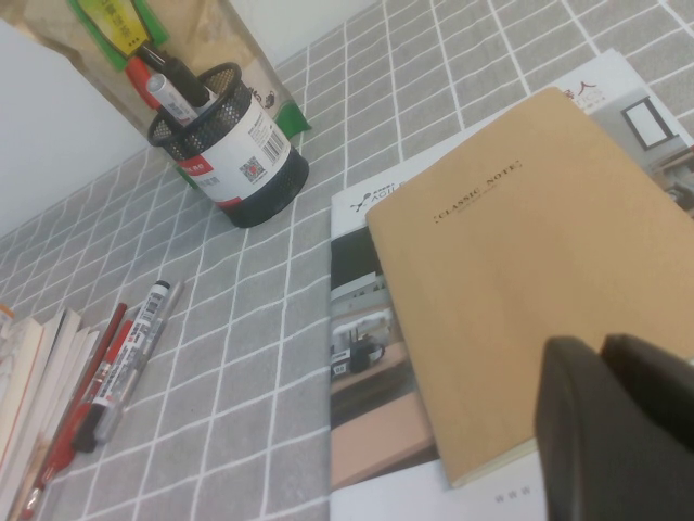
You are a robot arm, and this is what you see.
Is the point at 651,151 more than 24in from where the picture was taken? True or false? False.
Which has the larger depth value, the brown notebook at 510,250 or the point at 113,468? point at 113,468
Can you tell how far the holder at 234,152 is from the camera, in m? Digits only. 0.479
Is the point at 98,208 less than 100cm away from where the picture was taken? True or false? True.
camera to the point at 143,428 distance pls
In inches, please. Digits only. 17.2
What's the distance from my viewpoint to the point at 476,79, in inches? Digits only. 19.5
